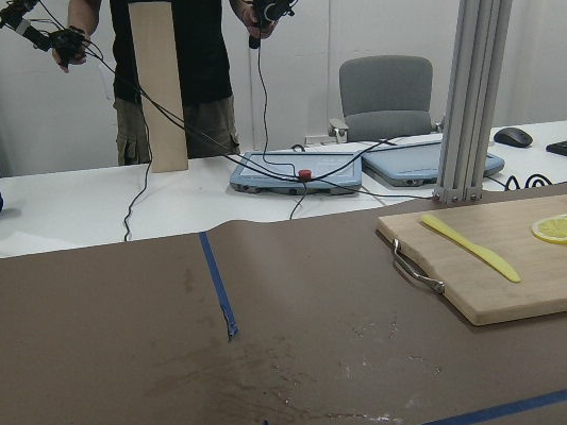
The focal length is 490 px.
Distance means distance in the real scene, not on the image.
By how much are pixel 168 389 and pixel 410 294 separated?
274 millimetres

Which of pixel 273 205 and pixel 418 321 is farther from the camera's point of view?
pixel 273 205

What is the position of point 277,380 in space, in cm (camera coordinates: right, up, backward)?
(-0.5, -14.5, -42.0)

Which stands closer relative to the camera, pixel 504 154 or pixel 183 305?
pixel 183 305

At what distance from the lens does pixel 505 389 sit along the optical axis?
0.408 metres

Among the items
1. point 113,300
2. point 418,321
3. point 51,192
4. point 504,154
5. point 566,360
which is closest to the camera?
point 566,360

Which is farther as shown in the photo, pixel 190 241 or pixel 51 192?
pixel 51 192

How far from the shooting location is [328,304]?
52.4cm

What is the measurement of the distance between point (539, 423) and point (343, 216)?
15.92 inches

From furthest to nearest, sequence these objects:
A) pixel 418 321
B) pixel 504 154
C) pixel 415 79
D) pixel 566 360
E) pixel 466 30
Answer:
pixel 415 79 > pixel 504 154 > pixel 466 30 > pixel 418 321 > pixel 566 360

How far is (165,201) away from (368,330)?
2.291ft

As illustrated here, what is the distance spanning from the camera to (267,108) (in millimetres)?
2631

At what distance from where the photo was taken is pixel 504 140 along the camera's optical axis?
142.5 centimetres

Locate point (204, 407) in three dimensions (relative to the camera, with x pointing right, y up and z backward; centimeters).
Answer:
(-6.4, -15.8, -39.3)

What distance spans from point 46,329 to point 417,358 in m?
0.363

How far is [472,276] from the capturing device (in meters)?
0.537

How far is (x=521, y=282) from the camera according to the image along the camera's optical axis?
0.527 metres

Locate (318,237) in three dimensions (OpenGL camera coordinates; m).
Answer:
(0.047, -0.034, -0.668)

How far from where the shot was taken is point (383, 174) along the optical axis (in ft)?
3.760

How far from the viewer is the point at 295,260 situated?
612 mm

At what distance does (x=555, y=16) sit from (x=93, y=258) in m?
2.543

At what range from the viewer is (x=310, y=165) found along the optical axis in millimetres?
1187

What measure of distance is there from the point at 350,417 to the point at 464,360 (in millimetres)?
126
